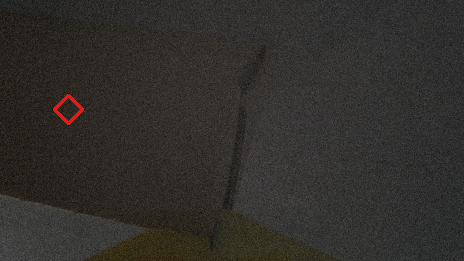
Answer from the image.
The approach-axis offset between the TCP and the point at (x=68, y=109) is 3.0 cm.
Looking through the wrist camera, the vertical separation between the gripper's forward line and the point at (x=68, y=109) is 1.8 cm up.
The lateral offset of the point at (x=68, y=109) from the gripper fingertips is 4.3 cm to the left.
